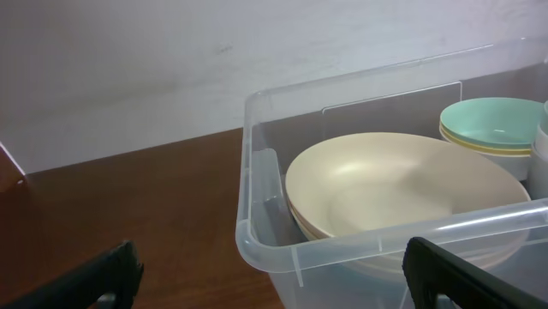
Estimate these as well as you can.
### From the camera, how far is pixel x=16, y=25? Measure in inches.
Roughly 19.7 in

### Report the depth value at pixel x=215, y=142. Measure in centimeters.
Roughly 58.5 cm

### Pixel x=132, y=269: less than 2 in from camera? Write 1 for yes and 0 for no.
0

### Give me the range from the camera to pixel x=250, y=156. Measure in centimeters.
Roughly 23.0 cm

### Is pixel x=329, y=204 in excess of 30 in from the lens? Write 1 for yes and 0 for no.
0

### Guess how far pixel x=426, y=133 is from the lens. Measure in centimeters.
Roughly 40.3 cm

